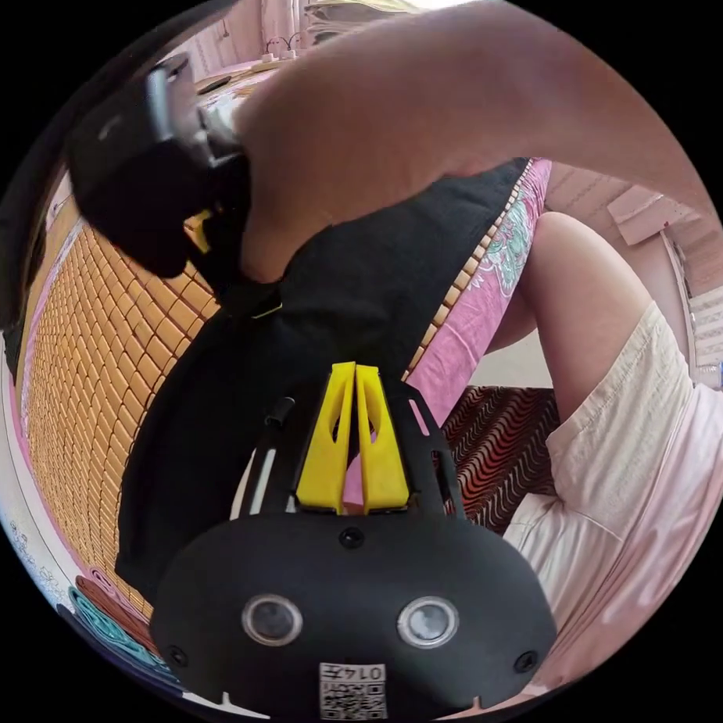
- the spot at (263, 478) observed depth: 6 centimetres
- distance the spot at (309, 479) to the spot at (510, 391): 56 centimetres
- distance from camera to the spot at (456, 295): 24 centimetres
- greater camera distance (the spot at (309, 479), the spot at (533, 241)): the spot at (533, 241)
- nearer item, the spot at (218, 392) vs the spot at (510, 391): the spot at (218, 392)
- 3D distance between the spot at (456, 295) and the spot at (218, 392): 28 centimetres
